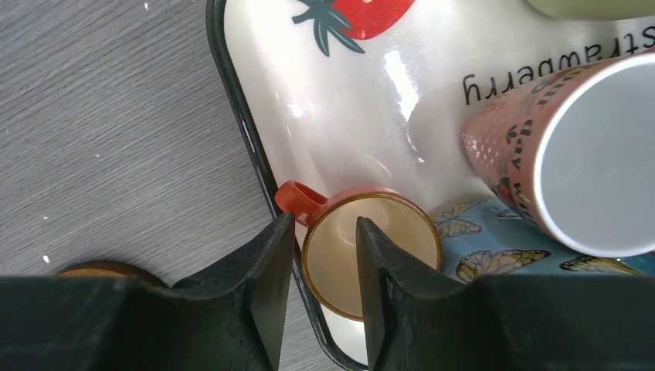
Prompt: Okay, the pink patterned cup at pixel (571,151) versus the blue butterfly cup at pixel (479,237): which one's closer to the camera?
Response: pink patterned cup

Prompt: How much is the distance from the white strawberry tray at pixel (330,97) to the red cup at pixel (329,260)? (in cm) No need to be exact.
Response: 9

